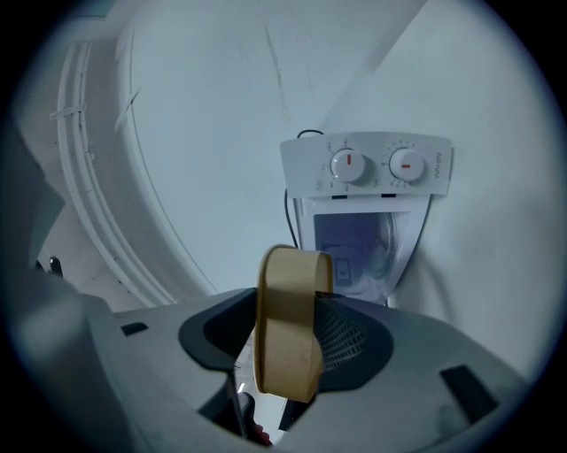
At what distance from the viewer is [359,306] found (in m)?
0.061

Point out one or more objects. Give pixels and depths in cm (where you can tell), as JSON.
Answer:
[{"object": "microwave", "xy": [368, 217]}, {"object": "container", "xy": [289, 322], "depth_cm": 9.0}]

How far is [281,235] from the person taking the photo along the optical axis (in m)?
0.735

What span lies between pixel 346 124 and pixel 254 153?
382 millimetres

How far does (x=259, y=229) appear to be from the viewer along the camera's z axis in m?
0.759

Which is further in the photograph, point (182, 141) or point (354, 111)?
point (182, 141)

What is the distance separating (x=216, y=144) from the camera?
0.552 metres

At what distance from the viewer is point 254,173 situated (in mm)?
583

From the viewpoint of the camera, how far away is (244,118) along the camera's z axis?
458 mm

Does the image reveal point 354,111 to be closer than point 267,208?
Yes

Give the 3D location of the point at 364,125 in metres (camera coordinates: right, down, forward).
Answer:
(0.279, -0.347, 0.357)

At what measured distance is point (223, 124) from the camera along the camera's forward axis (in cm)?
49.0

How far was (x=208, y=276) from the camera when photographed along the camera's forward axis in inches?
54.64

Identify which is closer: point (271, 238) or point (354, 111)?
point (354, 111)

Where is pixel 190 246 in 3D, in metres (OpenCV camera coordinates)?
(-0.933, 0.210, 1.164)

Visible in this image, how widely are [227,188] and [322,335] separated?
0.734m

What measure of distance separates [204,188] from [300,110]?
66.1cm

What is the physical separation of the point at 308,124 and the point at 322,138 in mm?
375
